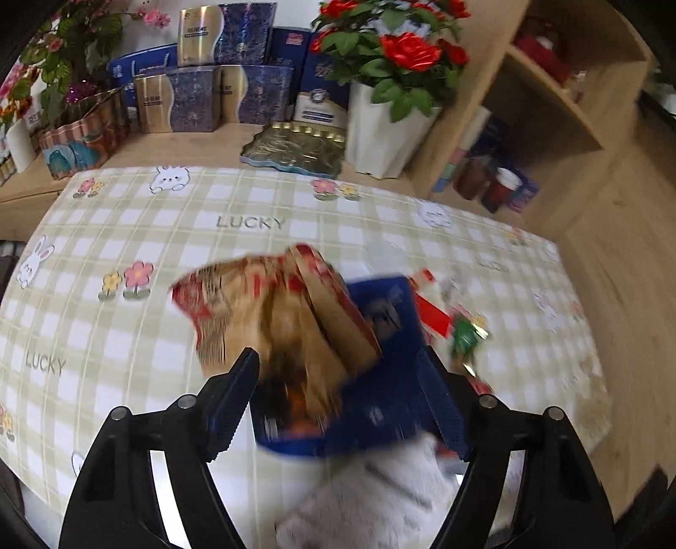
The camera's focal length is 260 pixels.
Find the real distance, not the image one, between the gold tin at (x=296, y=146) and point (x=347, y=240).
314 mm
What's the range from the camera to the brown paper at (x=275, y=313)?
153 mm
Please report the distance between the lens and the gold tin at (x=296, y=146).
517 mm
How far away from the viewer does point (x=378, y=457) sit?
180 mm
camera to point (x=347, y=240) distance pls
348 mm
Compare the depth of point (x=309, y=493) and point (x=437, y=278). Which is farther?
point (x=437, y=278)
Which lies at the greater depth: point (x=123, y=221) or point (x=286, y=159)?
point (x=286, y=159)
